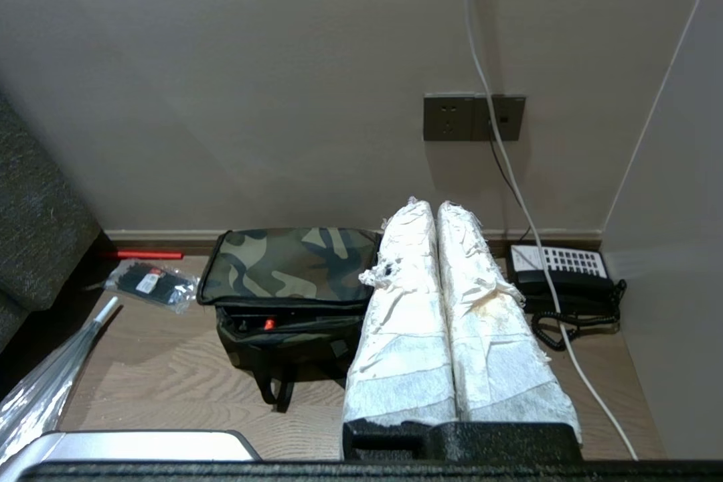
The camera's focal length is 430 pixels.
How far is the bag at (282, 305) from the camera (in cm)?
80.2
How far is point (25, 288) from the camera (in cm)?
80.3
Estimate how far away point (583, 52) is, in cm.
69.1
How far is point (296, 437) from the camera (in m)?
0.767
